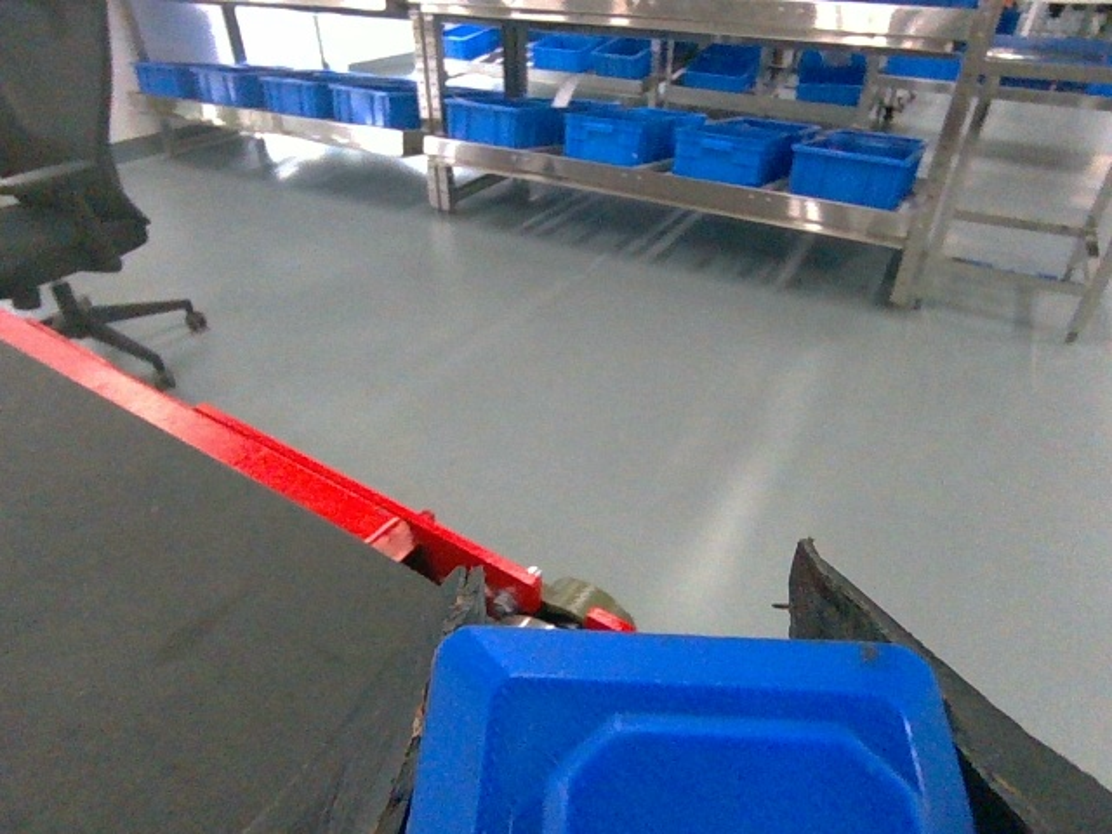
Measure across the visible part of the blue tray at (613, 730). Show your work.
Actual size ~ 4.7 cm
Endpoints: (426, 730), (947, 730)
Size in pixels = 947 - 426 = 521 px
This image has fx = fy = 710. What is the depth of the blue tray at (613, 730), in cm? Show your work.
Distance from the camera = focal length * actual size / size in pixels = 710 * 4.7 / 521 = 6.4 cm
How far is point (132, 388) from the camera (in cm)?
57.3
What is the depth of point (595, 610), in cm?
40.5
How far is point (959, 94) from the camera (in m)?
2.081
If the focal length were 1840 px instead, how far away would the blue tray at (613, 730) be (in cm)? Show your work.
Distance from the camera = focal length * actual size / size in pixels = 1840 * 4.7 / 521 = 16.6 cm
